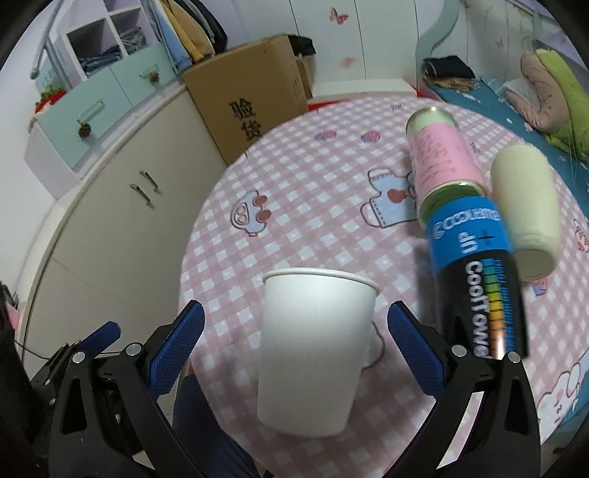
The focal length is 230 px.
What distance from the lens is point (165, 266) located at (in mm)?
756

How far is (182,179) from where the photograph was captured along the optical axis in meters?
0.84

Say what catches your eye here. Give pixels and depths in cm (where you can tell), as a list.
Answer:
- beige cabinet [122,199]: 55.7 cm
- white paper cup [313,345]: 9.6 cm
- cream cup [525,213]
- pink checked worktop [294,191]: 24.9 cm
- pink can [440,154]: 14.3 cm
- cardboard box [254,92]: 78.6 cm

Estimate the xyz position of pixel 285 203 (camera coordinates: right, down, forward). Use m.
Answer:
(-0.009, -0.038, 0.242)

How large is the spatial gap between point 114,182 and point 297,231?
65.5cm

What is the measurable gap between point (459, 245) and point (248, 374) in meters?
0.17

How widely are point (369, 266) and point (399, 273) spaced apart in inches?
1.03

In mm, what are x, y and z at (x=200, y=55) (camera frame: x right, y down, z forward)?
(-454, -898, 761)

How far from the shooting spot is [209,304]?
0.633 feet

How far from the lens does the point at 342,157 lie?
0.27 meters

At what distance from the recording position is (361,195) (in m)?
0.22

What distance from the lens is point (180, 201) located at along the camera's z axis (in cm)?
84.2

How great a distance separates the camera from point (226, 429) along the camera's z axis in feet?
0.41

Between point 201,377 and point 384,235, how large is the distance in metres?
0.20

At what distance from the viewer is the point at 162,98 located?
763 mm

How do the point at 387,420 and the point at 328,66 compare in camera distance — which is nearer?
the point at 387,420

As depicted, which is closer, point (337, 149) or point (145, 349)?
point (145, 349)

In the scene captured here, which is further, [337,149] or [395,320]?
[337,149]
